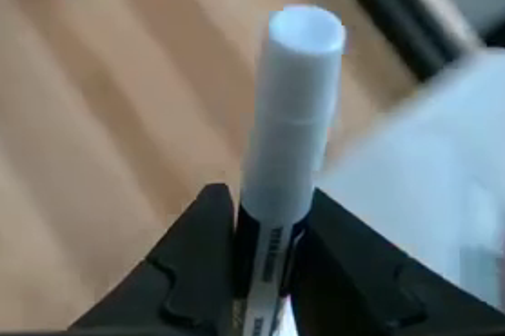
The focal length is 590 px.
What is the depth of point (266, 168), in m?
0.081
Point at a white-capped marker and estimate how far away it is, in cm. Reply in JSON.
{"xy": [286, 149], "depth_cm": 7.8}
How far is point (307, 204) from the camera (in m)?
0.087
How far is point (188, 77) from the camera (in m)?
0.278
